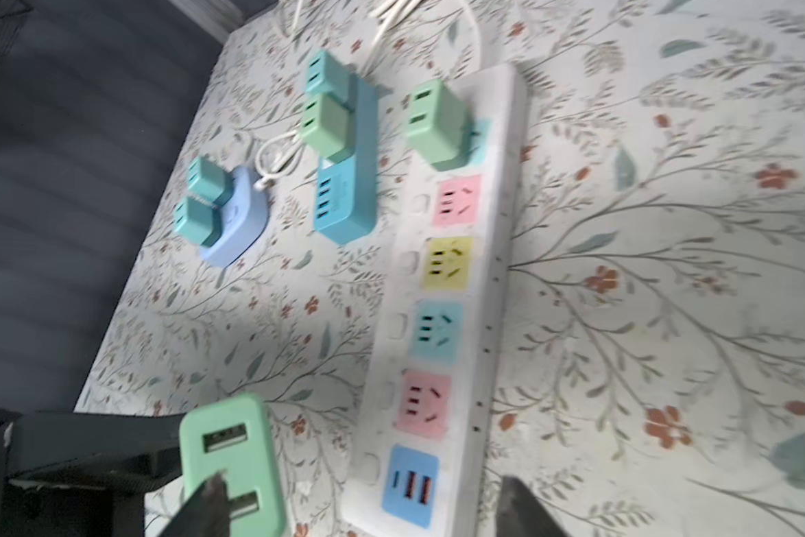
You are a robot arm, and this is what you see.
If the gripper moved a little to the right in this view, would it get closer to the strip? Yes.
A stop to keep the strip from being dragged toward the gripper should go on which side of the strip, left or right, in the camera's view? Left.
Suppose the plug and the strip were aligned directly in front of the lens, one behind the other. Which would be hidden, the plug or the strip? The strip.
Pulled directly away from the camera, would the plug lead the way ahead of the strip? No.
